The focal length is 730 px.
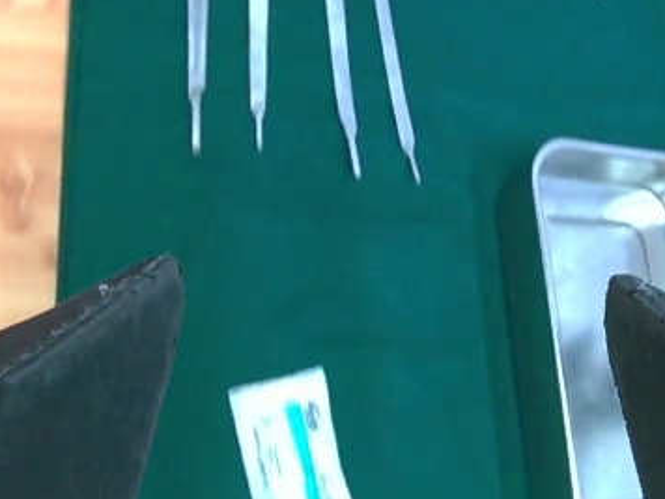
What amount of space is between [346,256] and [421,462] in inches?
4.30

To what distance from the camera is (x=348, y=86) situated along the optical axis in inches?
15.82

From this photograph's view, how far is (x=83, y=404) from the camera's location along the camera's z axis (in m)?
0.11

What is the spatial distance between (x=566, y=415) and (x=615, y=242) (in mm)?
137

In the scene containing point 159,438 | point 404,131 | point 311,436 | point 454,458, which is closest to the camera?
point 159,438

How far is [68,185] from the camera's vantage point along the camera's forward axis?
1.092ft

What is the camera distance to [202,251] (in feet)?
1.15

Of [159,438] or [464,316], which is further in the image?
[464,316]

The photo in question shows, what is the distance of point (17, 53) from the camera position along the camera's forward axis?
33.9 cm

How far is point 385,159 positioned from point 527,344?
0.13 m

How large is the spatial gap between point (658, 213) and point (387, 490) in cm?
26.3

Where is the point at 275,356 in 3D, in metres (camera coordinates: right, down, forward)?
(-0.026, 0.050, 0.352)

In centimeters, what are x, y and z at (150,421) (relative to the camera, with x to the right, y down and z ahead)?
(-3.3, 3.1, 13.8)

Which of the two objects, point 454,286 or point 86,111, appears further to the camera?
point 454,286

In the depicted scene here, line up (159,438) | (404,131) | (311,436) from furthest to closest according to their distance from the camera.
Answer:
1. (404,131)
2. (311,436)
3. (159,438)

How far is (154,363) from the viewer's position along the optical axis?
0.14m

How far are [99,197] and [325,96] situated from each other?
0.13 meters

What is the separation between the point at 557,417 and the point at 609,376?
72 millimetres

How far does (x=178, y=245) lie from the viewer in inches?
13.59

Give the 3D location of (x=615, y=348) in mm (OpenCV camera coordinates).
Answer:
(56, 19, 141)

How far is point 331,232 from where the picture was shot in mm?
378

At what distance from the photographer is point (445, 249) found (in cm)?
40.4

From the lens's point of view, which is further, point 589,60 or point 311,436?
point 589,60
